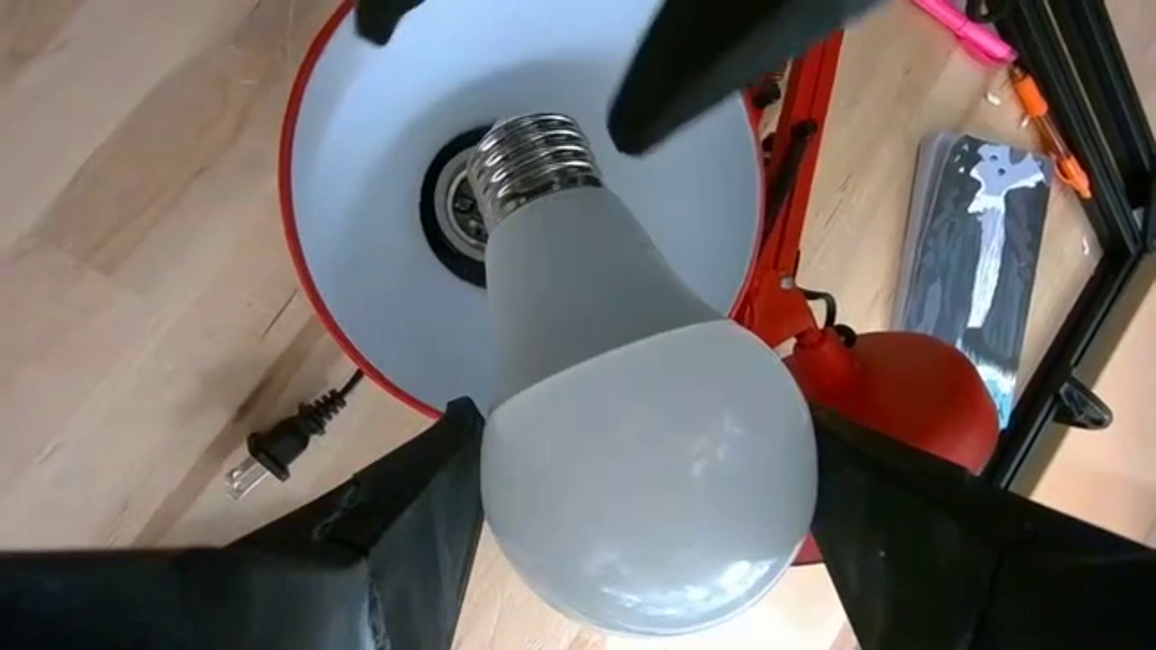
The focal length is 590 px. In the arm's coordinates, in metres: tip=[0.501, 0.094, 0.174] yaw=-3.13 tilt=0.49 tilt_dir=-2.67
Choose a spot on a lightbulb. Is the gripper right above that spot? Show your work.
Lightbulb: pixel (647, 443)
Going straight down, the gripper lands at: (643, 427)
Offset right in the picture ~ -0.014 m
Offset up in the picture ~ 0.007 m (measured in the arm's xy plane; from this camera angle, the point appears below the landing spot)
Picture right, in the arm's axes = (cos(yaw), sin(yaw)) = (cos(-3.13), sin(-3.13)) = (-1.000, -0.012)
Picture up, in the arm's axes = (-sin(yaw), cos(yaw)) = (0.012, -1.000)
Move = offset right * picture right + offset up * picture up = -0.014 * (-1.000, -0.012) + 0.007 * (0.012, -1.000) = (0.014, -0.007) m
Goal = tip + move = (0.501, 0.094) + (0.014, -0.007) = (0.515, 0.087) m
Distance to move = sqrt(0.014**2 + (-0.007)**2) = 0.016 m
Lined up (within 0.02 m)? 0.016 < 0.02, so yes
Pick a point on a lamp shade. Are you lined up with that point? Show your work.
Lamp shade: pixel (483, 62)
Going straight down, the gripper lands at: (643, 427)
Offset right in the picture ~ -0.006 m
Offset up in the picture ~ 0.086 m
Picture right, in the arm's axes = (cos(yaw), sin(yaw)) = (cos(-3.13), sin(-3.13)) = (-1.000, -0.012)
Picture up, in the arm's axes = (-sin(yaw), cos(yaw)) = (0.012, -1.000)
Move = offset right * picture right + offset up * picture up = -0.006 * (-1.000, -0.012) + 0.086 * (0.012, -1.000) = (0.007, -0.086) m
Goal = tip + move = (0.501, 0.094) + (0.007, -0.086) = (0.508, 0.008) m
Distance to move = sqrt(0.007**2 + (-0.086)**2) = 0.086 m
Lined up (within 0.02 m)? 0.086 >= 0.02, so no
